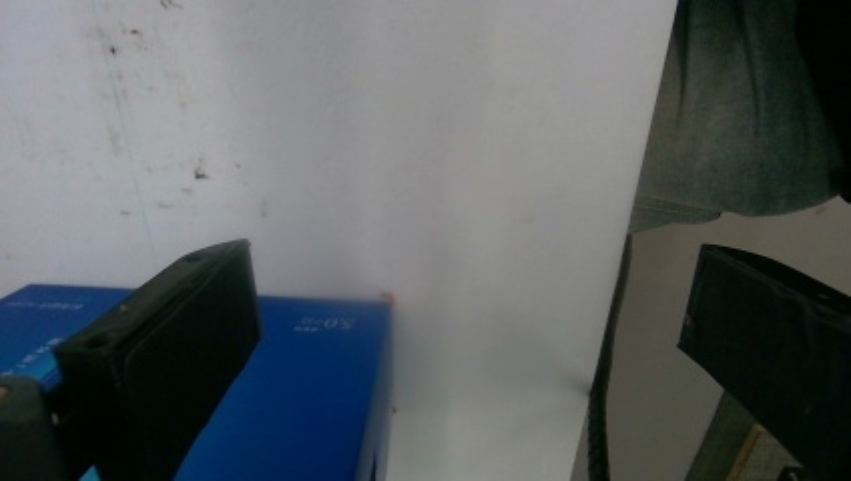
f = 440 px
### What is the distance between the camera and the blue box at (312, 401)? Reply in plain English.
The depth is 8.1in.

